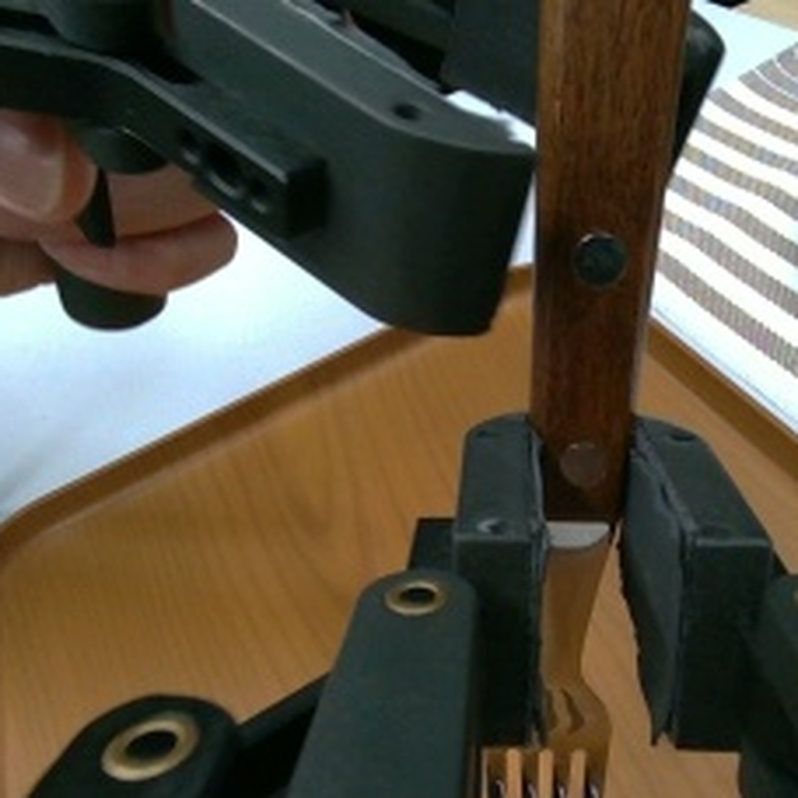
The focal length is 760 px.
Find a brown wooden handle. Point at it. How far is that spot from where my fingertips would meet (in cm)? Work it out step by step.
Where the fingertips would meet: pixel (563, 464), depth ≈ 11.2 cm
Brown wooden handle: pixel (610, 40), depth ≈ 7.2 cm
Forward = object depth - fingertip depth = 7.2 - 11.2 = -4.0 cm
Right of the fingertips ≈ 0.1 cm
Down from the fingertips ≈ -4.3 cm
Distance = √(forward² + right² + down²) = √((-4.0)² + 0.1² + (-4.3)²) = 5.9 cm
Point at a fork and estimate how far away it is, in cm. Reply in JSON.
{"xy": [558, 764], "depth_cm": 9.0}
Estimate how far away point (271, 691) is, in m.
0.228
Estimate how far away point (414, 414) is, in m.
0.296
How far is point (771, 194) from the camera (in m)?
0.352
